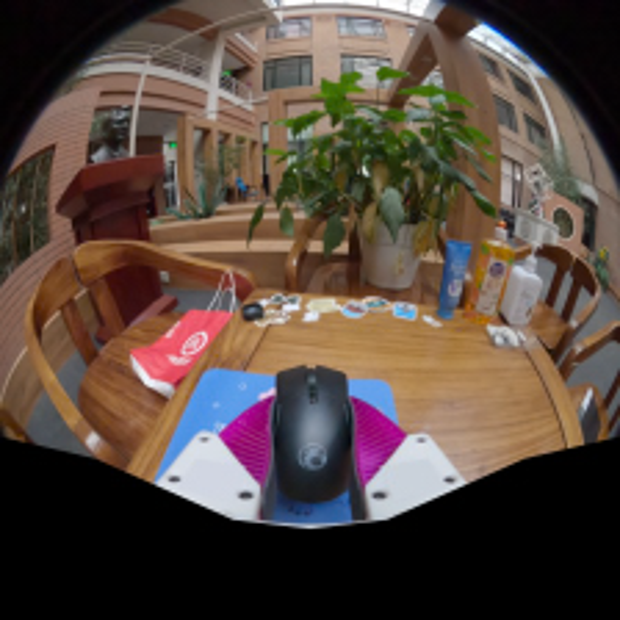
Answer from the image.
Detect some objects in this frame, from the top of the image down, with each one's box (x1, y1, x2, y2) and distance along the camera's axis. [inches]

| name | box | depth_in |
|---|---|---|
| green potted plant | [268, 72, 495, 288] | 28.8 |
| orange liquid bottle | [465, 221, 515, 324] | 14.1 |
| blue tube | [437, 241, 471, 318] | 15.1 |
| red paper bag | [130, 285, 235, 399] | 19.0 |
| sticker | [363, 296, 393, 313] | 19.9 |
| sticker | [307, 299, 340, 313] | 19.4 |
| sticker | [393, 302, 418, 321] | 18.6 |
| sticker | [340, 302, 368, 318] | 19.0 |
| sticker | [255, 310, 291, 327] | 18.0 |
| blue mouse pad | [155, 368, 399, 523] | 11.2 |

